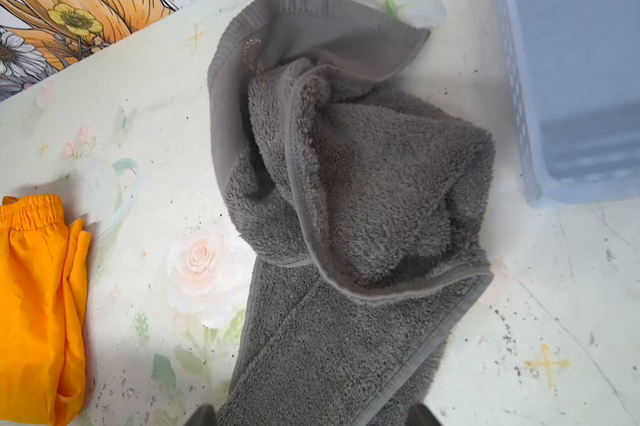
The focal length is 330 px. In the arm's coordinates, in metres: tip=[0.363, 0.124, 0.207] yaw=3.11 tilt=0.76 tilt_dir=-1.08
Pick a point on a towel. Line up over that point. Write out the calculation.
Towel: at (354, 177)
Where the gripper would land: (409, 342)
Error right in the picture ≈ -0.029 m
Error up in the picture ≈ 0.117 m
Picture right, in the arm's axes = (cos(yaw), sin(yaw)) = (cos(3.11), sin(3.11)) = (-1.000, 0.032)
Picture up, in the arm's axes = (-sin(yaw), cos(yaw)) = (-0.032, -1.000)
Move = error right × picture right + error up × picture up = -0.029 × (-1.000, 0.032) + 0.117 × (-0.032, -1.000) = (0.025, -0.118) m
Target = tip + move = (0.363, 0.124) + (0.025, -0.118) = (0.388, 0.006) m
Distance to move = √(0.025² + (-0.118)²) = 0.121 m
Lined up before moving (within 0.02 m)? 0.121 ≥ 0.02, so no
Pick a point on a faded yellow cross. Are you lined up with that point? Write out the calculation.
Faded yellow cross: at (546, 361)
Where the gripper would land: (409, 342)
Error right in the picture ≈ 0.090 m
Error up in the picture ≈ -0.009 m
Picture right, in the arm's axes = (cos(yaw), sin(yaw)) = (cos(3.11), sin(3.11)) = (-1.000, 0.032)
Picture up, in the arm's axes = (-sin(yaw), cos(yaw)) = (-0.032, -1.000)
Move = error right × picture right + error up × picture up = 0.090 × (-1.000, 0.032) + (-0.009) × (-0.032, -1.000) = (-0.090, 0.012) m
Target = tip + move = (0.363, 0.124) + (-0.090, 0.012) = (0.273, 0.136) m
Distance to move = √((-0.090)² + 0.012²) = 0.091 m
Lined up (within 0.02 m)? 0.091 ≥ 0.02, so no
